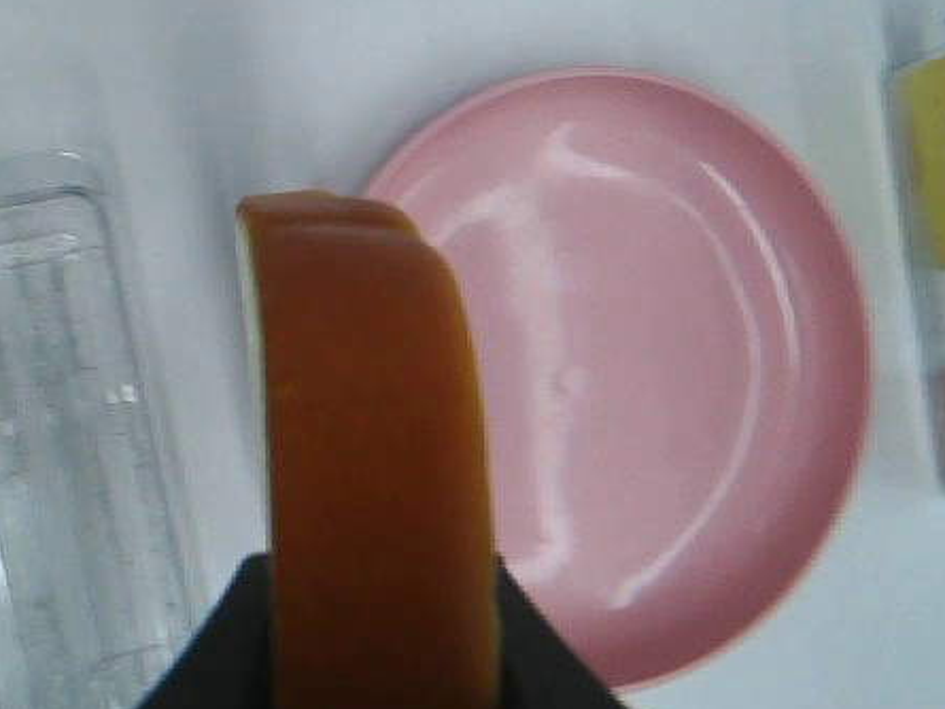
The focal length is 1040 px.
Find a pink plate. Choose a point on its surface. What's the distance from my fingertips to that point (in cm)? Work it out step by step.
Where the fingertips would meet: pixel (364, 627), depth ~ 12.1 cm
Pink plate: pixel (655, 270), depth ~ 38.1 cm
Forward = object depth - fingertip depth = 38.1 - 12.1 = 26.0 cm
Right of the fingertips ~ 10.5 cm
Down from the fingertips ~ -6.1 cm
Total distance = sqrt(forward**2 + right**2 + down**2) = sqrt(26.0**2 + 10.5**2 + (-6.1)**2) = 28.7 cm
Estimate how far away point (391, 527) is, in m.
0.083
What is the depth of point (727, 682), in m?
0.398
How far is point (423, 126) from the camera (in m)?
0.331
